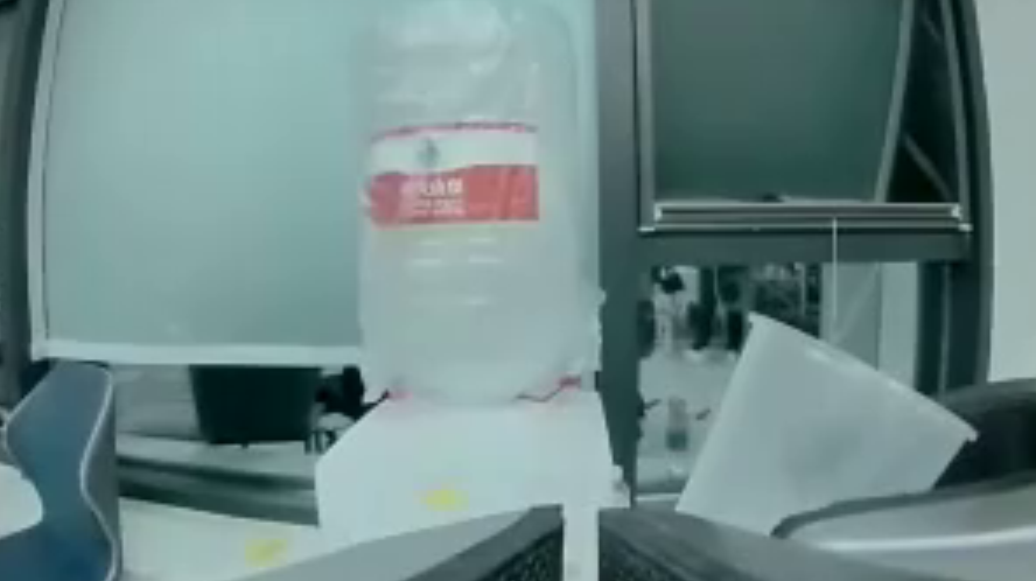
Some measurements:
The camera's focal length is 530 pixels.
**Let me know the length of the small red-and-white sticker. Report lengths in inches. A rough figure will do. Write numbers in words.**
Seven inches.

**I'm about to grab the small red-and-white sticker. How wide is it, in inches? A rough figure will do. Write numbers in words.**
Four inches.

